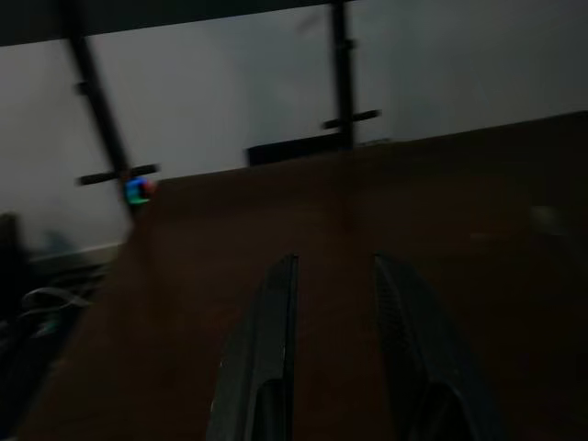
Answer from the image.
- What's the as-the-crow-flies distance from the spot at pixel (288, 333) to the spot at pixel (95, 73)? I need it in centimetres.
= 118.5
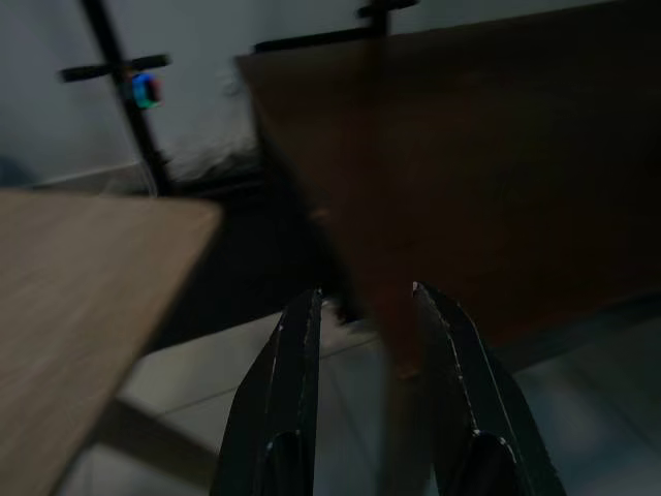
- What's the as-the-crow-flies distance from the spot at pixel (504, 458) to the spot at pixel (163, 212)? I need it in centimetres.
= 32.9
